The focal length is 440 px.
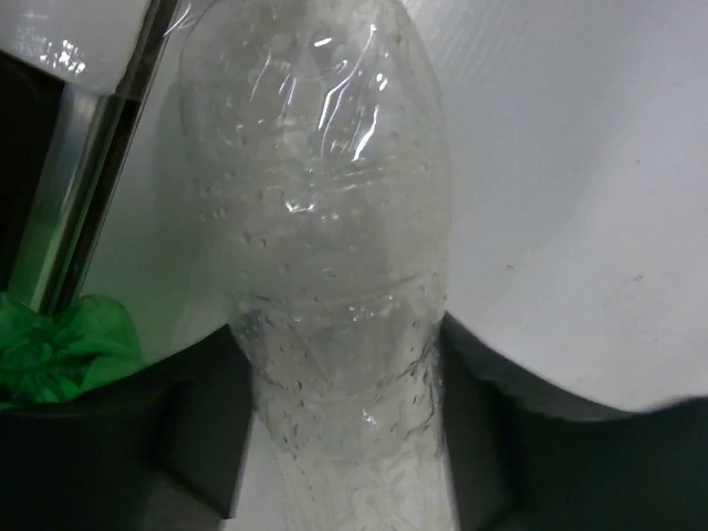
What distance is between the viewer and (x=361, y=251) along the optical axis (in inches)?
5.24

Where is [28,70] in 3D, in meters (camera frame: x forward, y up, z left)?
(0.109, 0.049, 0.085)

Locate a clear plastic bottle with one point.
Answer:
(322, 245)

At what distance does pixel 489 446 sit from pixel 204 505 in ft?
0.197

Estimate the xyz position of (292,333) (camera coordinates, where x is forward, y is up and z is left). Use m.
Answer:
(0.135, -0.022, 0.022)

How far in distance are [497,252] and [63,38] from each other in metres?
0.146

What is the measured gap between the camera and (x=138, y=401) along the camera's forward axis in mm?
71

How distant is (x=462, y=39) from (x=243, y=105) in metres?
0.068

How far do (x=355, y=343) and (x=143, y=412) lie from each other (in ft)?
0.264

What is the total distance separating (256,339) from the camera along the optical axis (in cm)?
13.0

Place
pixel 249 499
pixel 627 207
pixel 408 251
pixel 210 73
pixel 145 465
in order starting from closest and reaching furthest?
1. pixel 145 465
2. pixel 210 73
3. pixel 408 251
4. pixel 627 207
5. pixel 249 499

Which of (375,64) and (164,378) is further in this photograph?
(375,64)

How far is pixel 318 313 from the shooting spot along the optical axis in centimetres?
13.4

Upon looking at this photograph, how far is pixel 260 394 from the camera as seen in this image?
0.481 ft

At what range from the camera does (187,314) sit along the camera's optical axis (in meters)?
0.150

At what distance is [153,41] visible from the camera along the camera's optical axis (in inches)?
4.49

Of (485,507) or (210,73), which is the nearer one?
(485,507)

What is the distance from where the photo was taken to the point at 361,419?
0.498ft
